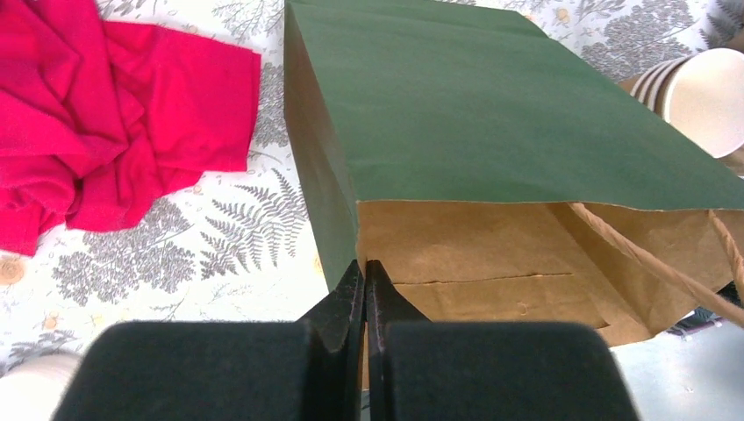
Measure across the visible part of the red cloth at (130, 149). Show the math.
Actual size ≈ 19.7 cm
Edge pixels: (130, 24), (130, 227)
Apparent size = 227 − 24 = 203 px
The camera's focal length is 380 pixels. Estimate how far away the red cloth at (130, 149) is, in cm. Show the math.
Depth = focal length × actual size / apparent size = 380 × 19.7 / 203 = 36.9 cm
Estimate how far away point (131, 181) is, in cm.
36.3
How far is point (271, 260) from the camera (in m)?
0.418
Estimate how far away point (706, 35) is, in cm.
43.6
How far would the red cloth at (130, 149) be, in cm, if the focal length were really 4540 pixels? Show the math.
Depth = focal length × actual size / apparent size = 4540 × 19.7 / 203 = 440.6 cm
